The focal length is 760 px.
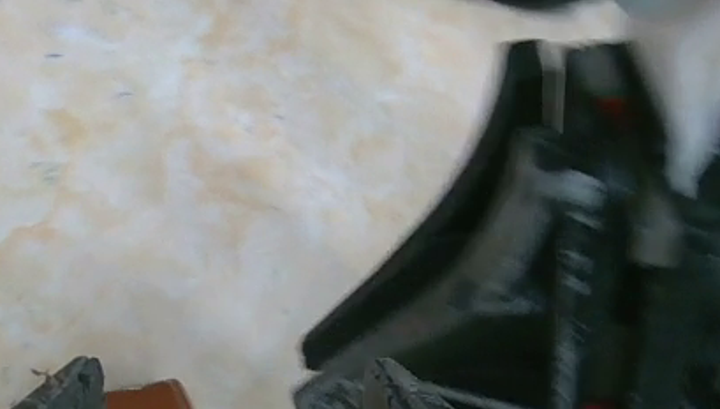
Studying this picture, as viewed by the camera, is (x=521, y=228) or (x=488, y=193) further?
(x=488, y=193)

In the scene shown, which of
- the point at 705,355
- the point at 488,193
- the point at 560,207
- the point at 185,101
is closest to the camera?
the point at 560,207

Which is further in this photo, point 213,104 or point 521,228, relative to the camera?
point 213,104

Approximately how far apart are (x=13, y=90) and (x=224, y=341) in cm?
13.6

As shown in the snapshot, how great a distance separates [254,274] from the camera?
31.8 cm

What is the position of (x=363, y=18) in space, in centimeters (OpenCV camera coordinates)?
(0.0, -10.6, 45.5)

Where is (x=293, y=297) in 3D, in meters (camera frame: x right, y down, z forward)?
(-0.029, 0.040, 0.323)

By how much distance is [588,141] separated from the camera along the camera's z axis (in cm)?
17.4

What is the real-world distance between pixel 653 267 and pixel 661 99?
3.5cm

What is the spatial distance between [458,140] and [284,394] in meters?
0.20

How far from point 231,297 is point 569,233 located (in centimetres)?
16.9

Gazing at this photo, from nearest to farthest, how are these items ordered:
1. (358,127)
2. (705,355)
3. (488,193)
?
(705,355) < (488,193) < (358,127)

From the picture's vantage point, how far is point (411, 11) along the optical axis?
483 millimetres

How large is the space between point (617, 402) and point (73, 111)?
0.23m

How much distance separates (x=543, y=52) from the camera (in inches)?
8.15

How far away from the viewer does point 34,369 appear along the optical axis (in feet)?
0.81

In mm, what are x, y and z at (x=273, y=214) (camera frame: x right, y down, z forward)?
(-40, 5, 341)

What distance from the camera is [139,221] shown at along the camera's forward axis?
11.88 inches

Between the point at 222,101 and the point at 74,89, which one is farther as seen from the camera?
the point at 222,101

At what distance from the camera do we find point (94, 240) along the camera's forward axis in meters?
0.29

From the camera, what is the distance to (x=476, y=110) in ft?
1.52

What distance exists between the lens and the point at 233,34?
0.39m

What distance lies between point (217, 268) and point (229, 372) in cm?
4.6
